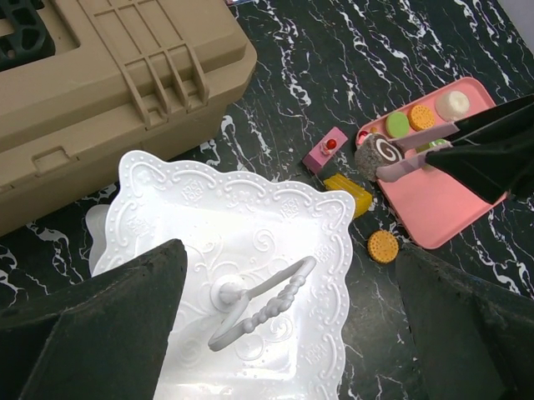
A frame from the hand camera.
Query: How far apart sideways are the gripper tips and the pink cake, and in what direction? Tell me briefly.
Result: Around 1.8 inches to the right.
Query: Robot, how far are your fingertips from the top plate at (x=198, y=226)? Tell me briefly.
Result: Around 3.3 inches, I'd say.
Query: Along the gripper's forward direction, how far do the fingertips have left to the pink cake? Tell me briefly.
Result: 11.8 inches or so.
